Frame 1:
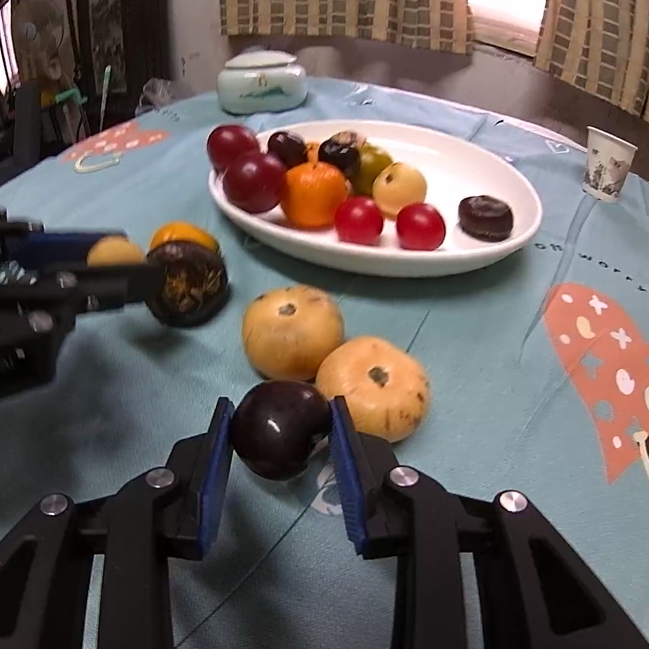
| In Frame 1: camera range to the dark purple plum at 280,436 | 101 mm |
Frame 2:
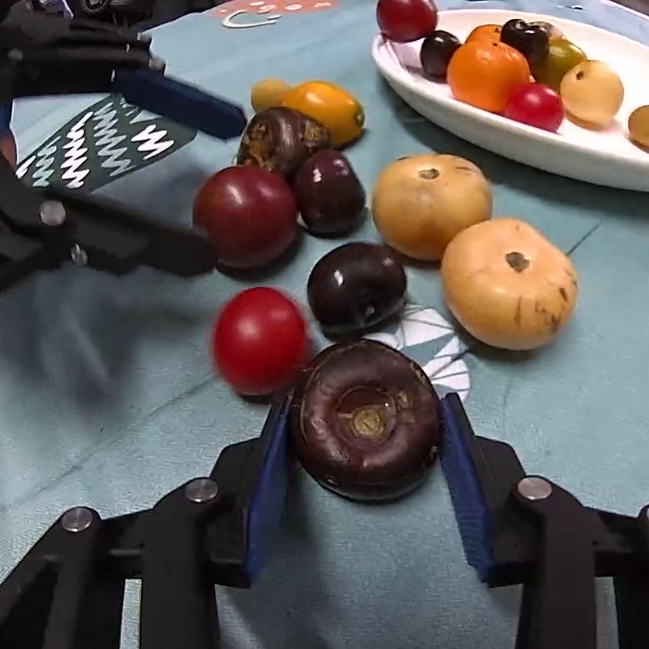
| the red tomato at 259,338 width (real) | 30 mm |
